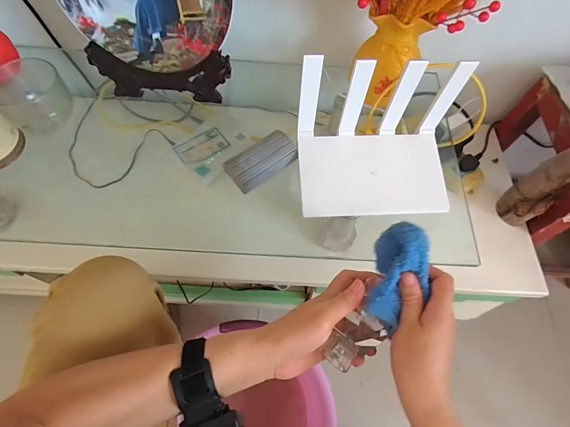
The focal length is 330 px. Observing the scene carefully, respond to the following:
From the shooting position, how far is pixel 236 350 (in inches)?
12.35

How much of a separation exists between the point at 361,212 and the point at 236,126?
1.049 ft

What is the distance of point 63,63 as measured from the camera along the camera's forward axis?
68.3 cm

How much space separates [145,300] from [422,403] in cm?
30.0

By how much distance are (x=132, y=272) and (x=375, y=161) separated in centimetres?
37.8

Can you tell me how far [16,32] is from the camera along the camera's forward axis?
575 mm

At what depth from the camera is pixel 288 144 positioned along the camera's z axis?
0.512 metres

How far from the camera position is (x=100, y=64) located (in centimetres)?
53.1

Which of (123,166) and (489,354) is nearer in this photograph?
(123,166)

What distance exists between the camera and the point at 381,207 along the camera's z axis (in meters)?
0.503

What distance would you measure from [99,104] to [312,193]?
510 millimetres

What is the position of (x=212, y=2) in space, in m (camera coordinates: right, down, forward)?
(-0.105, -0.305, 0.473)

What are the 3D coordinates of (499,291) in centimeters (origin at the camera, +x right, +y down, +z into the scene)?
(40.7, 14.9, 62.1)

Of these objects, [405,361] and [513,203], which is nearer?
[405,361]

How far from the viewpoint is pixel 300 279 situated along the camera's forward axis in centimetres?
68.5

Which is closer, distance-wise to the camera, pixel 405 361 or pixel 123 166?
pixel 405 361

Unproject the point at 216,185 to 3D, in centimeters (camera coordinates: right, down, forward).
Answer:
(-13.8, -5.6, 65.6)

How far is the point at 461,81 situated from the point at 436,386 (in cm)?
37.8

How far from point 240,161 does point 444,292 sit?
32.2 centimetres

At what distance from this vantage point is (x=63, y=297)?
1.125ft

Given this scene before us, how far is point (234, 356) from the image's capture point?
312mm

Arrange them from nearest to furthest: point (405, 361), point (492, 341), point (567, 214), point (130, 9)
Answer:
1. point (405, 361)
2. point (130, 9)
3. point (567, 214)
4. point (492, 341)

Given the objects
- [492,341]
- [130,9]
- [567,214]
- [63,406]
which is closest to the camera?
[63,406]
